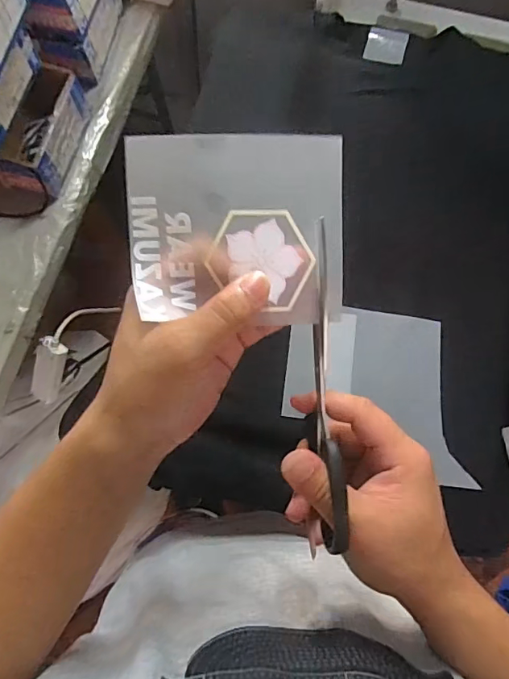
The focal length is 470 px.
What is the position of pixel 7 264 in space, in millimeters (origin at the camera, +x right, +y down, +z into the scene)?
(-342, -104, 665)

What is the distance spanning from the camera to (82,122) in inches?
27.88

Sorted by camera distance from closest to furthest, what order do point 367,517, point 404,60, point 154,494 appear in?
point 367,517 < point 404,60 < point 154,494

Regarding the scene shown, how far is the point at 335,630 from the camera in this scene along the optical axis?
29.0 centimetres

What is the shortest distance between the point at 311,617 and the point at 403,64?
0.640 metres

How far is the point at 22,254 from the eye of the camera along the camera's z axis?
67.2 cm

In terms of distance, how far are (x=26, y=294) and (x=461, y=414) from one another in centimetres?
57.4

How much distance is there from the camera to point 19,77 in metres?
0.613

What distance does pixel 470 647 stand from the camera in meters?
0.258

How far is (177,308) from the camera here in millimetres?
258

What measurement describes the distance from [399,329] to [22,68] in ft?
1.904

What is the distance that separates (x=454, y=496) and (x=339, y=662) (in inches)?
9.63

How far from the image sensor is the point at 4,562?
25.7 cm

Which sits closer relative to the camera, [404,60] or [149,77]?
[404,60]

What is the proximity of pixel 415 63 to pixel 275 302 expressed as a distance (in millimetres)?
524

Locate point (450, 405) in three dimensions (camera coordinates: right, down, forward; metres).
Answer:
(0.198, 0.066, 0.467)

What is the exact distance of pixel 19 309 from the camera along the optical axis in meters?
0.652

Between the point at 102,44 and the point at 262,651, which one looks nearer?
the point at 262,651

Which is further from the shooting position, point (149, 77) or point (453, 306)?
point (149, 77)

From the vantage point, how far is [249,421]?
0.475 m

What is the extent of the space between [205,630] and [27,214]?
1.971 feet

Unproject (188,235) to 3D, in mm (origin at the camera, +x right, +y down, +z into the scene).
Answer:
(-35, -56, 254)

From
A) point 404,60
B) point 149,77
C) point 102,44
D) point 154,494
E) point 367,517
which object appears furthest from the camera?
point 149,77
